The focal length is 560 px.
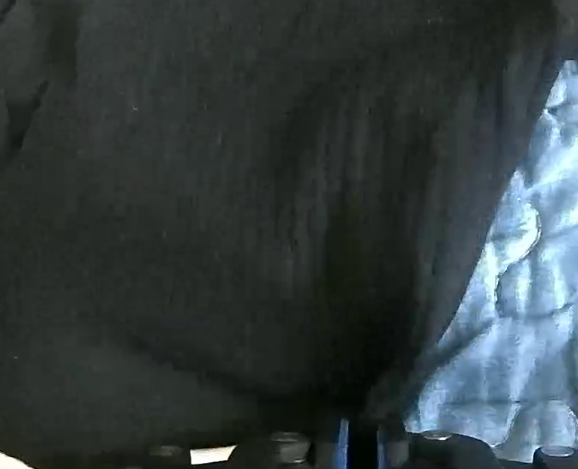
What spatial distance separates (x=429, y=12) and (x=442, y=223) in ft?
0.258

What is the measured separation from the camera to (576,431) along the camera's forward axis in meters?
0.134

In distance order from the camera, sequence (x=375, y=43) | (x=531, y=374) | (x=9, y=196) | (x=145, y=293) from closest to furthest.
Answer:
(x=531, y=374) < (x=375, y=43) < (x=145, y=293) < (x=9, y=196)

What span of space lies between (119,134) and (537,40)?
177 mm

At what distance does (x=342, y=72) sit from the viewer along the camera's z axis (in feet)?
0.631

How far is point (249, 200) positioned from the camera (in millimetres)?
201

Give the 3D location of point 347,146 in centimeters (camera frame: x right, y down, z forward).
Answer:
(1.9, -3.0, 18.4)

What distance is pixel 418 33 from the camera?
180 millimetres

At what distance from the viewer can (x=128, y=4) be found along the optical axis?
0.856ft

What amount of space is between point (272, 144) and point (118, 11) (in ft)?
0.438

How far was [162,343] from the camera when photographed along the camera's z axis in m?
0.209

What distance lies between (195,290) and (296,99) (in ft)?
0.259

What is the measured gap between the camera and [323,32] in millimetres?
200

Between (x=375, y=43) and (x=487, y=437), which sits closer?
(x=487, y=437)

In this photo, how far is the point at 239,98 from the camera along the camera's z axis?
214 millimetres

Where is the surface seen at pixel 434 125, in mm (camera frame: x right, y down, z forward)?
(44, -34, 166)

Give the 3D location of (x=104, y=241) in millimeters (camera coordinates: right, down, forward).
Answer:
(-80, 2, 231)

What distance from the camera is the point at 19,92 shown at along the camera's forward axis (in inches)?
11.79

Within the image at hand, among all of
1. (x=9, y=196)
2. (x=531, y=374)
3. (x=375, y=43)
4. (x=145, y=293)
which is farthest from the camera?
(x=9, y=196)

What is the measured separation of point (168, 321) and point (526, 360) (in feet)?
0.425

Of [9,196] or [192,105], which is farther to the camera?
[9,196]

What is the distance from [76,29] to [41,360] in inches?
6.94
